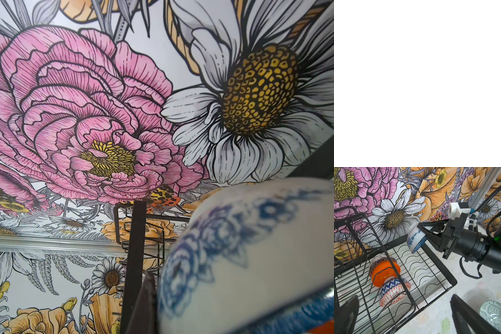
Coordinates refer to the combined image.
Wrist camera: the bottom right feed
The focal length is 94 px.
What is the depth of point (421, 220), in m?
0.532
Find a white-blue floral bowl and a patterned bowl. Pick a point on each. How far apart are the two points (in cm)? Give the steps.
White-blue floral bowl: pixel (414, 240), depth ≈ 26.1 cm
Patterned bowl: pixel (395, 294), depth ≈ 28.1 cm
Offset in the image plane ≈ 15.8 cm
Depth offset = 28.1 − 26.1 = 2.0 cm
Straight-line distance = √(offset in the image plane² + depth offset²) = √(15.8² + 2.0²) = 15.9 cm
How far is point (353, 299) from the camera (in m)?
0.086
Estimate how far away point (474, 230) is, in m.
0.232
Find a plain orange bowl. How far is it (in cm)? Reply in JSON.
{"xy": [385, 272], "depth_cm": 33.5}
